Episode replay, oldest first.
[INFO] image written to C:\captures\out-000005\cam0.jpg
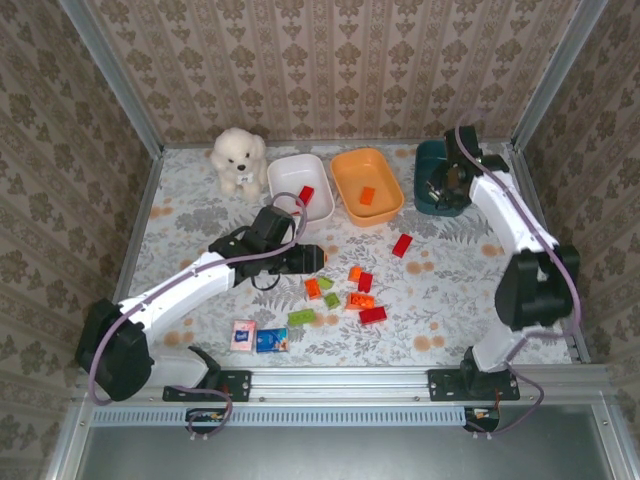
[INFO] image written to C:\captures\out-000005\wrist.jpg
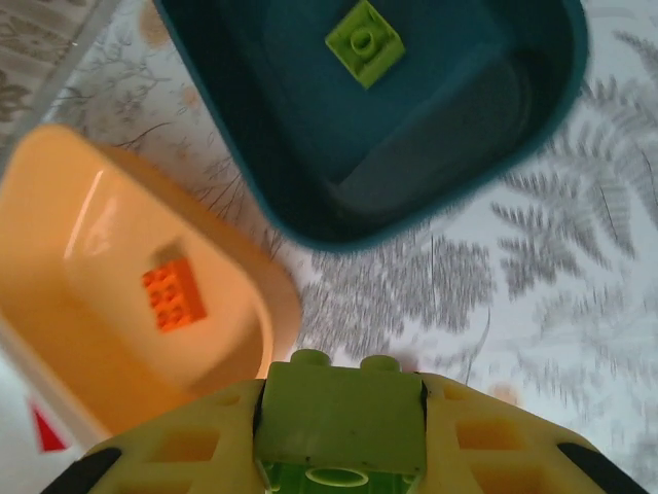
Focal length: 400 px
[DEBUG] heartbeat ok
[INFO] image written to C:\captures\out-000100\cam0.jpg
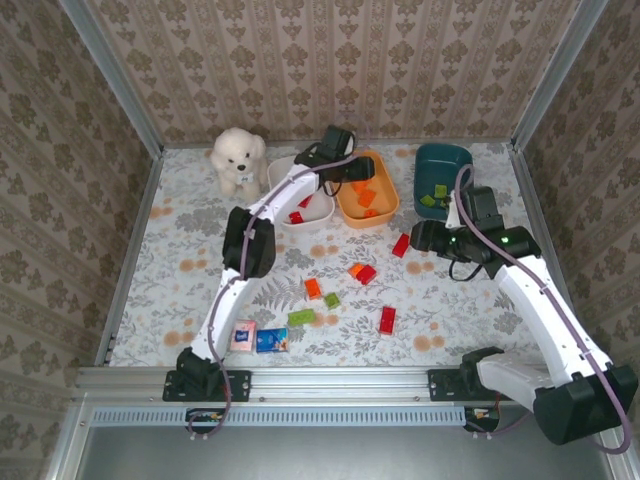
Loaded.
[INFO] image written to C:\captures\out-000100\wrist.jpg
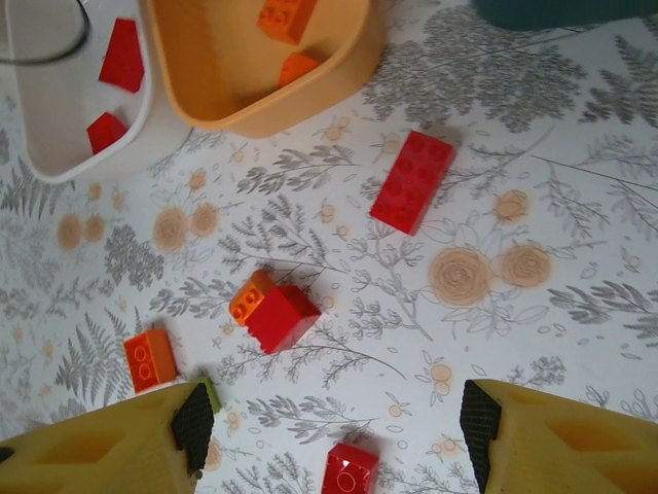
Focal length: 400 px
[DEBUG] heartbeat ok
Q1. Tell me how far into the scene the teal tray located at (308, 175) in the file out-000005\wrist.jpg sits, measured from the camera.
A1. 10.3in

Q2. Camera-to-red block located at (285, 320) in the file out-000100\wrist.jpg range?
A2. 11.1in

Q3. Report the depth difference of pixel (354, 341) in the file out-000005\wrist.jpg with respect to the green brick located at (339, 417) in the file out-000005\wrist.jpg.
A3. 7.8in

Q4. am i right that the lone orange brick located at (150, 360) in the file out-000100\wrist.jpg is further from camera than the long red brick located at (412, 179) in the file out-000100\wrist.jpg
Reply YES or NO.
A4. YES

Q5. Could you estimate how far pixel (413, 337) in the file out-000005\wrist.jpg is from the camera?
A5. 10.0in

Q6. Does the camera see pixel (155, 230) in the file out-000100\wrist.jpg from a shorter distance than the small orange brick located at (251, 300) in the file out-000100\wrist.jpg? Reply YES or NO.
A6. NO

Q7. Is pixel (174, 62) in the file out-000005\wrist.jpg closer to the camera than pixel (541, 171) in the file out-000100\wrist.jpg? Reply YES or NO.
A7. NO

